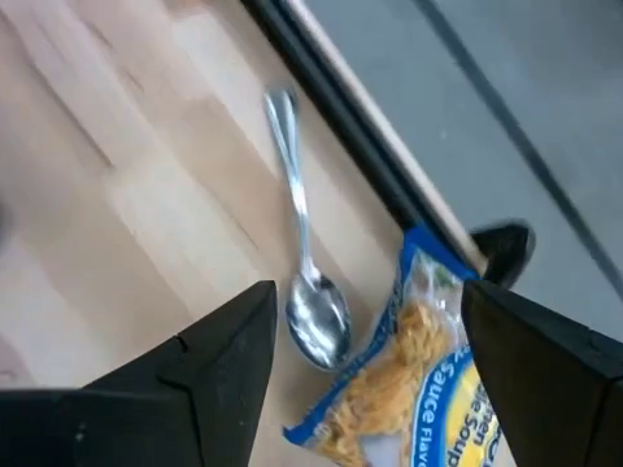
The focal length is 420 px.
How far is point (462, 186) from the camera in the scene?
137.0cm

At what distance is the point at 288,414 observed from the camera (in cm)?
24.2

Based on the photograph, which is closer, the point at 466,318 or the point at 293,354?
the point at 466,318

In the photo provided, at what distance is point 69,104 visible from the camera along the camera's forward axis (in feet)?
0.793

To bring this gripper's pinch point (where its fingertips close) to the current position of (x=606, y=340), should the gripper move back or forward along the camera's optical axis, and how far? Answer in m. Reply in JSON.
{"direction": "back", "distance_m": 0.040}

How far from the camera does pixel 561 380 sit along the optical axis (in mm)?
65

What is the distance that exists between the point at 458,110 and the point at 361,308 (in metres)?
1.343

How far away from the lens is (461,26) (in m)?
1.519

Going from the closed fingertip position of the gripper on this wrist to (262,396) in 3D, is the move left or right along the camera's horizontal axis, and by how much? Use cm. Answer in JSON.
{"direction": "left", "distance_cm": 2.8}

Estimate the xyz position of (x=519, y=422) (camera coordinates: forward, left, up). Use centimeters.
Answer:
(7.9, -4.0, -3.6)

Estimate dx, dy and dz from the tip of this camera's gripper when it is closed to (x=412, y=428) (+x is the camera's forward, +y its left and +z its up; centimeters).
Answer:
(10.3, -3.4, -8.1)

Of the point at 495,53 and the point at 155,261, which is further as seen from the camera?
the point at 495,53

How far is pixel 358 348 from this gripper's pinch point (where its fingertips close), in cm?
15.8

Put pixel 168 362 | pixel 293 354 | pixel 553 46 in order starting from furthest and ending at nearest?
pixel 553 46, pixel 293 354, pixel 168 362

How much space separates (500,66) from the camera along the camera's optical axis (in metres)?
1.540

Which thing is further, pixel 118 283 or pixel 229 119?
pixel 229 119

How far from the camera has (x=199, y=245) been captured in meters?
0.247

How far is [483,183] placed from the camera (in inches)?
55.03

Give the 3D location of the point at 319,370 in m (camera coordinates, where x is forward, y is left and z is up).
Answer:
(0.251, -0.005, -0.081)

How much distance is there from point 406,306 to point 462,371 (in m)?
0.046

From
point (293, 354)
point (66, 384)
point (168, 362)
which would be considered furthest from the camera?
point (293, 354)

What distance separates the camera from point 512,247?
280mm

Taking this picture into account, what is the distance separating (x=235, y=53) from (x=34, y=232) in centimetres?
15.8

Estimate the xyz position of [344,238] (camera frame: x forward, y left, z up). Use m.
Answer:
(0.276, -0.022, -0.003)

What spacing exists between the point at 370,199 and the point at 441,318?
100 millimetres

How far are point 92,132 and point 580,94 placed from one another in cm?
193.3

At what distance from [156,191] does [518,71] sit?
169.3 cm
